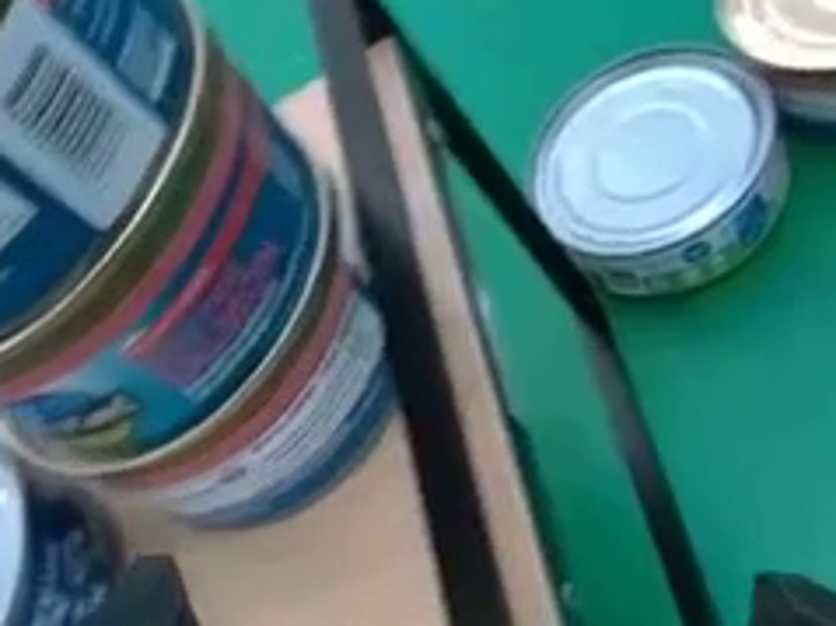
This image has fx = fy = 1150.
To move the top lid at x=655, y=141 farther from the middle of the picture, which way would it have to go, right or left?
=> right
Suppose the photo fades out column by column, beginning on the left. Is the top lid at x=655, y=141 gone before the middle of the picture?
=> no
